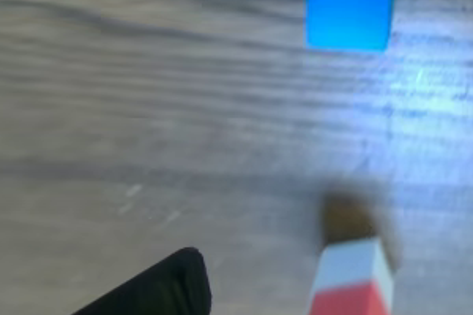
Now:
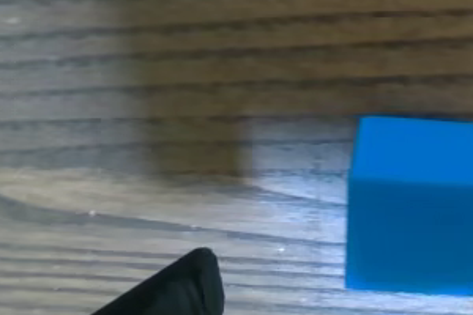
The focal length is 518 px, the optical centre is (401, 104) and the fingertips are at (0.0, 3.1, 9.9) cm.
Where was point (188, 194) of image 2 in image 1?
[215, 13]
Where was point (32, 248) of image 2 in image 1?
[115, 54]
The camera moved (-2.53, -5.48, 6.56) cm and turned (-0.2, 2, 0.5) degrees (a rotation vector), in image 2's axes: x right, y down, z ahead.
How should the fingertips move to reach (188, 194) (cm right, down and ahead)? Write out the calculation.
Same point in image 1: (215, 13)
Lens distortion: small
With the camera's turn undone = (215, 13) rotated by (0.2, -2, -0.5) degrees = (193, 12)
Shift in y = 12 − 194 = -182 px
Pixels from centre = 12 − 104 = -92 px
Depth = (focal length × move down − pixels from centre × move ahead) ÷ shift = (518 × (-5.48) − (-92) × 6.56) ÷ (-182) = (-2838.64 − (-603.52)) ÷ (-182) = -2235.12 ÷ (-182) = 12.3 cm
Right of the camera = (x − centre x) × depth ÷ focal length = (188 − 401) × 12.3 ÷ 518 = -5.1 cm
Down from the camera = (y − centre y) × depth ÷ focal length = (194 − 104) × 12.3 ÷ 518 = 2.1 cm
From the fingertips = (right, down, depth) − fingertips = (-5.1, 2.1, 12.3) − (0.0, 3.1, 9.9) = (-5.1, -1.0, 2.4) cm
Between the fingers? no
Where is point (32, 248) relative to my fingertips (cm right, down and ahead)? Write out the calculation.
Same point in image 1: (115, 54)
Lens distortion: small
With the camera's turn undone = (115, 54) rotated by (0.2, -2, -0.5) degrees = (90, 54)
Shift in y = 54 − 248 = -194 px
Pixels from centre = 54 − 104 = -50 px
Depth = (focal length × move down − pixels from centre × move ahead) ÷ shift = (518 × (-5.48) − (-50) × 6.56) ÷ (-194) = (-2838.64 − (-328)) ÷ (-194) = -2510.64 ÷ (-194) = 12.9 cm
Right of the camera = (x − centre x) × depth ÷ focal length = (32 − 401) × 12.9 ÷ 518 = -9.2 cm
Down from the camera = (y − centre y) × depth ÷ focal length = (248 − 104) × 12.9 ÷ 518 = 3.6 cm
From the fingertips = (right, down, depth) − fingertips = (-9.2, 3.6, 12.9) − (0.0, 3.1, 9.9) = (-9.2, 0.5, 3.0) cm
Between the fingers? no
